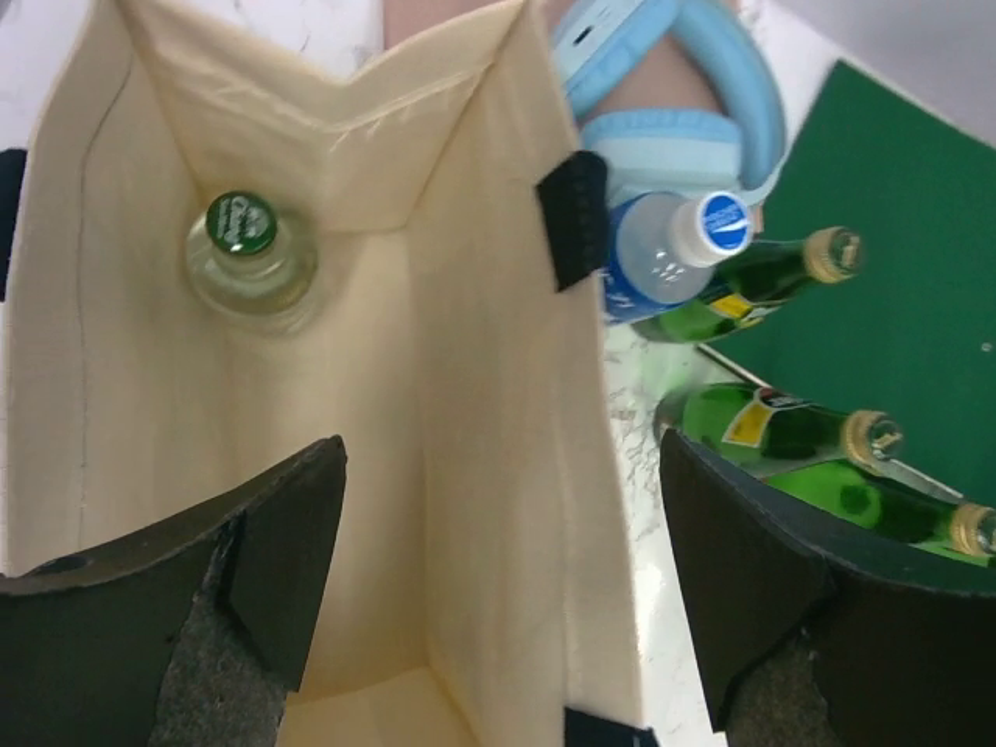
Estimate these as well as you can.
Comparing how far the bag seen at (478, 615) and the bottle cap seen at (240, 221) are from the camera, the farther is the bag.
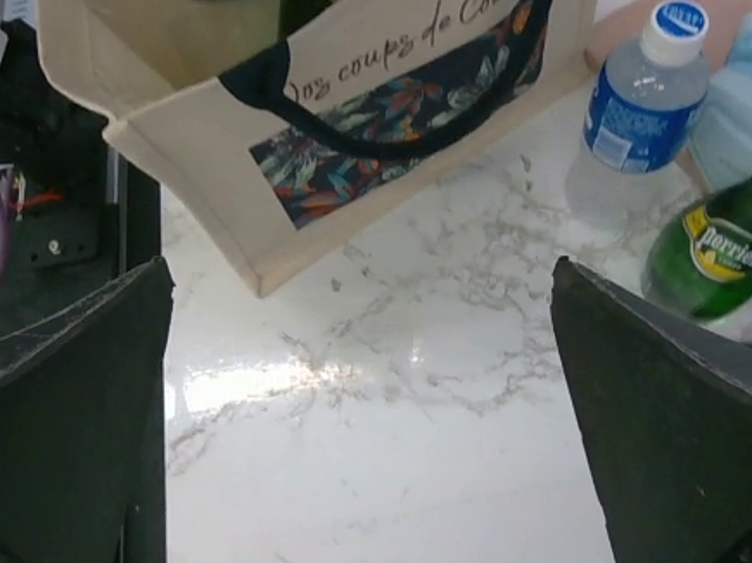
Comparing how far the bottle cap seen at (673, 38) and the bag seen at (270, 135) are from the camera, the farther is the bag.
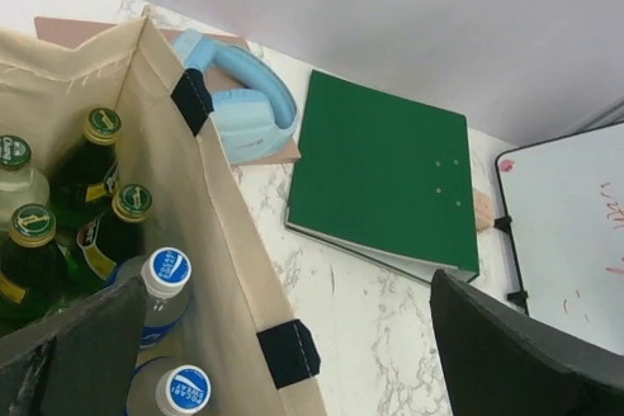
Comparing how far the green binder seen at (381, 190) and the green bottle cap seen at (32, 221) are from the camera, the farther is the green binder.
